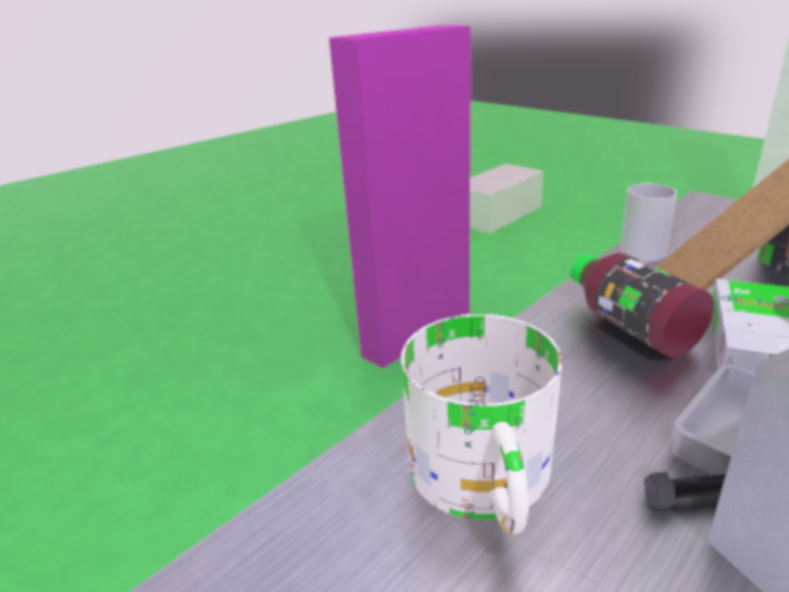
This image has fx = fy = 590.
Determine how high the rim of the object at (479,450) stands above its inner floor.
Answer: 8.3cm.
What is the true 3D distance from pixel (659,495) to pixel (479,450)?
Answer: 11.4cm.
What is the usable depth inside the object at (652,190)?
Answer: 6.9cm.
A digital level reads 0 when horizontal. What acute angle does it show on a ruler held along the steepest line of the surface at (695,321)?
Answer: 90 deg.
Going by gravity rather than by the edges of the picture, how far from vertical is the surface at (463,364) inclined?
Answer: 0 deg.
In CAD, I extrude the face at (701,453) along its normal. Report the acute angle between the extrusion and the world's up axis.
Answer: 89 deg.
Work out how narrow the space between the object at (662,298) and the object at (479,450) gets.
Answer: 13.6cm.
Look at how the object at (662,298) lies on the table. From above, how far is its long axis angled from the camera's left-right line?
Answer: 63 deg.
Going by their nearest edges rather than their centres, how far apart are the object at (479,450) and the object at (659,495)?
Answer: 5.6cm.
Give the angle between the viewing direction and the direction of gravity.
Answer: 62 deg.
